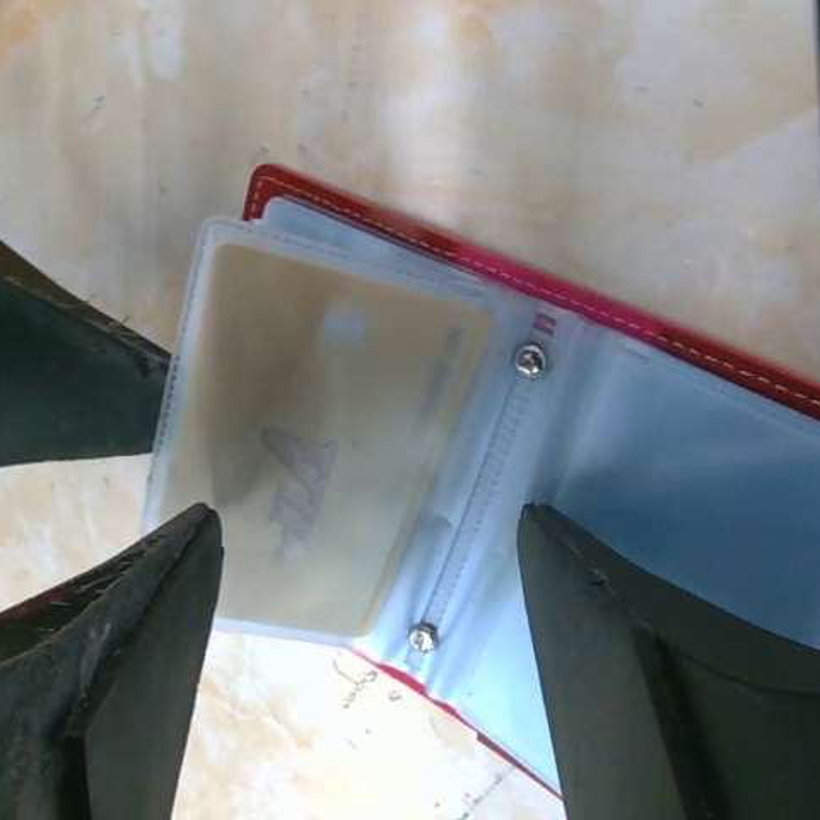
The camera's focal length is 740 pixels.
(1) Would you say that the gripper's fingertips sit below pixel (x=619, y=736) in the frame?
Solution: No.
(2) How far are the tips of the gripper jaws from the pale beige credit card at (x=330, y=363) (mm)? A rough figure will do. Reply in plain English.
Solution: Measured from the fingertips, the pale beige credit card at (x=330, y=363) is 32 millimetres away.
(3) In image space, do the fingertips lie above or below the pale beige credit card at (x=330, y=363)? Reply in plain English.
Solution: The fingertips appear below the pale beige credit card at (x=330, y=363) in the photo.
